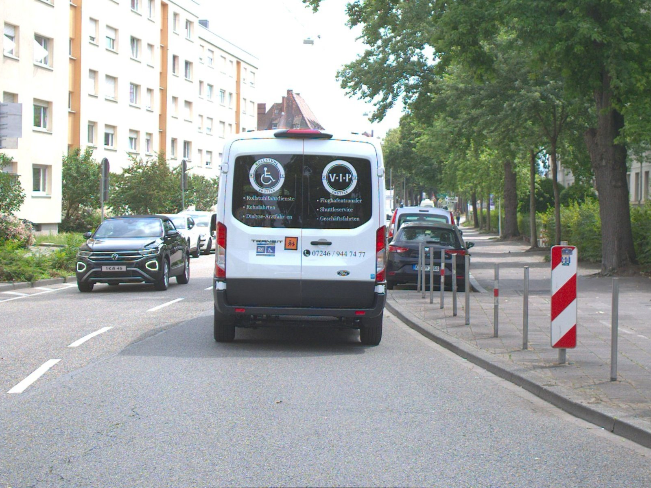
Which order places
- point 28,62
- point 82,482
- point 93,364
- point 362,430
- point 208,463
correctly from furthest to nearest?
point 28,62, point 93,364, point 362,430, point 208,463, point 82,482

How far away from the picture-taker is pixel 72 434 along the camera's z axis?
31.3 feet

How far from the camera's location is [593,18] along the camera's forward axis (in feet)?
98.1

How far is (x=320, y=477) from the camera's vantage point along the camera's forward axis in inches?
321

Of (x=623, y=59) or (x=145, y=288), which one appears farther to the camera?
(x=623, y=59)

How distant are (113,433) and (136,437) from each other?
266 mm

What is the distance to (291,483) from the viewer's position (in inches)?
314

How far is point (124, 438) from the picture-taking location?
937cm

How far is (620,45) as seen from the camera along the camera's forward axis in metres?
30.7

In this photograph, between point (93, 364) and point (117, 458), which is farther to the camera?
point (93, 364)

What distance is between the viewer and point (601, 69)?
31019 mm

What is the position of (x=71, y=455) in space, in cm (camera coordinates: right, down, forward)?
(-158, 131, 870)

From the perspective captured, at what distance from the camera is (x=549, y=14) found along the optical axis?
30158 mm

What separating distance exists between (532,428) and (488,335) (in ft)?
21.7

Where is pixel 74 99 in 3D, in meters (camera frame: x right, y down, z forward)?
(-11.23, -6.41, 62.27)

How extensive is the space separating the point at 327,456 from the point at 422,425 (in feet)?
5.43

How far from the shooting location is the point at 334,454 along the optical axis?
8.97 meters

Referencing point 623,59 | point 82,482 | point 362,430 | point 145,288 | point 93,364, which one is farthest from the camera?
point 623,59

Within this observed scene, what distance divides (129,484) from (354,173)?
26.5 feet

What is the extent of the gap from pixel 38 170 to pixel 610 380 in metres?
47.9

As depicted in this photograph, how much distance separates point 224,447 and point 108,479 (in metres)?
1.29

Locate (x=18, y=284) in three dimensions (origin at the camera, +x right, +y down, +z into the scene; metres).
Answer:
(-6.43, 0.84, 29.13)

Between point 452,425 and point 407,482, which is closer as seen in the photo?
point 407,482
